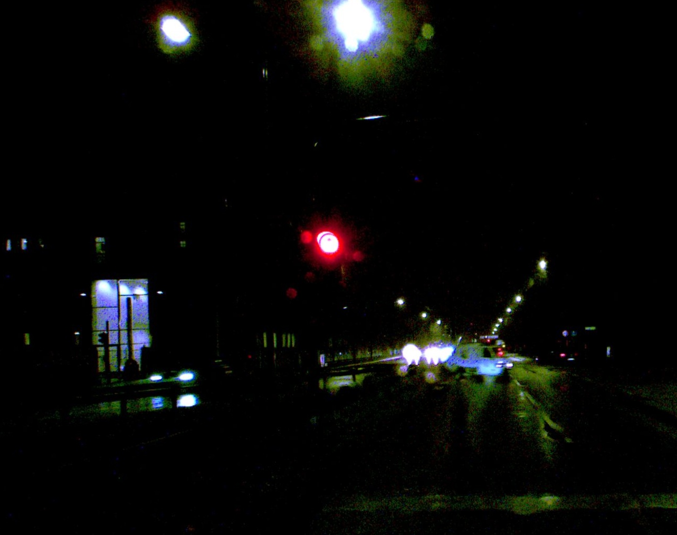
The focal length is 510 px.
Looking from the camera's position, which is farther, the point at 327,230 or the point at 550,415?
the point at 550,415

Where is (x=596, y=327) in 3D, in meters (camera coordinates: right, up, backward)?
(22.40, -4.81, -41.22)

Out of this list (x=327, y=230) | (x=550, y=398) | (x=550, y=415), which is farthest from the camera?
(x=550, y=398)

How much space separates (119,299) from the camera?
3269 cm

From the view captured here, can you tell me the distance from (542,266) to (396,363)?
39.3m

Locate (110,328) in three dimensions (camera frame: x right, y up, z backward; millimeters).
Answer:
(-11917, -3523, -32210)

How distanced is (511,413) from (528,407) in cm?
122

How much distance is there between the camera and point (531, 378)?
22136 millimetres

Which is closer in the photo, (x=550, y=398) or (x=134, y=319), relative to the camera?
(x=550, y=398)

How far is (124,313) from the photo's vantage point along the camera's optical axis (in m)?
32.6

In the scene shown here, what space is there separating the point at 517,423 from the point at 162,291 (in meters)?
42.6

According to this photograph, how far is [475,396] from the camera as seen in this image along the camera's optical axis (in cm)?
2203

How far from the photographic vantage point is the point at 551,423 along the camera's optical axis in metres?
9.14

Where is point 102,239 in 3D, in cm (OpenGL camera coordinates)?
(-1875, 188, -5054)

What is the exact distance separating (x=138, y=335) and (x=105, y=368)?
2.54 metres

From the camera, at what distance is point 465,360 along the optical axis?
22.6 meters

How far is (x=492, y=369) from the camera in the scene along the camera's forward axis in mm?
21526

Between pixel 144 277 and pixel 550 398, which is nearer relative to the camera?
pixel 550 398

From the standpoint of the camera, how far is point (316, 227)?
965 centimetres

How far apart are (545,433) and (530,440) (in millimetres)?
521

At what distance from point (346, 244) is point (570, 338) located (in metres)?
45.2

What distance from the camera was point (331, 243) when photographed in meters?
9.39

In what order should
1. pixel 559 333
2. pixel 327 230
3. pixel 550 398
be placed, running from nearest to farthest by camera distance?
pixel 327 230, pixel 550 398, pixel 559 333
